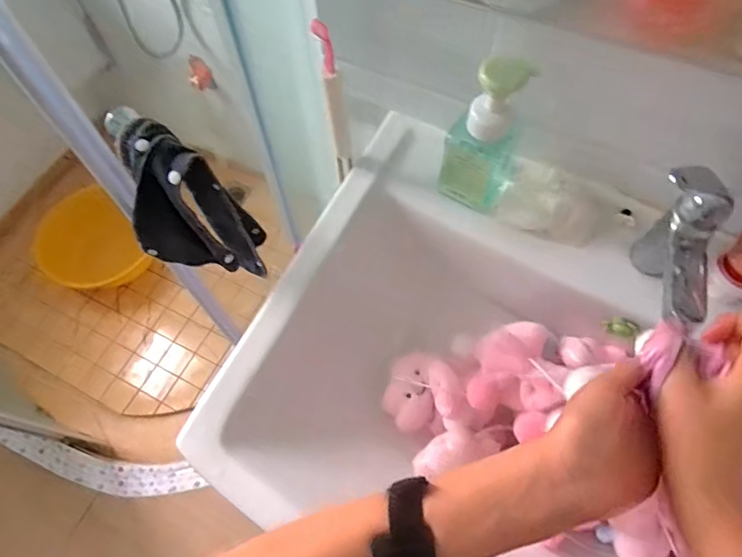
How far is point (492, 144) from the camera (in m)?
0.49
